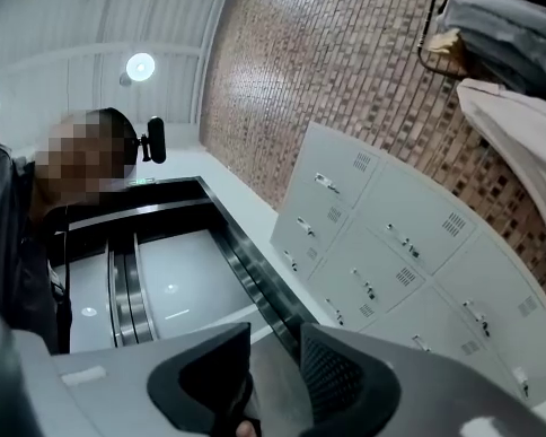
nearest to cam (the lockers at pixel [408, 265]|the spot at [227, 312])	the lockers at pixel [408, 265]
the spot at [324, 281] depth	0.955 meters
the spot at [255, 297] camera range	1.169 meters
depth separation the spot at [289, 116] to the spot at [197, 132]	2.171 meters
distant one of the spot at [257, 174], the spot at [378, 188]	the spot at [257, 174]
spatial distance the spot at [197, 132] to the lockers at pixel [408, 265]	4.499 meters
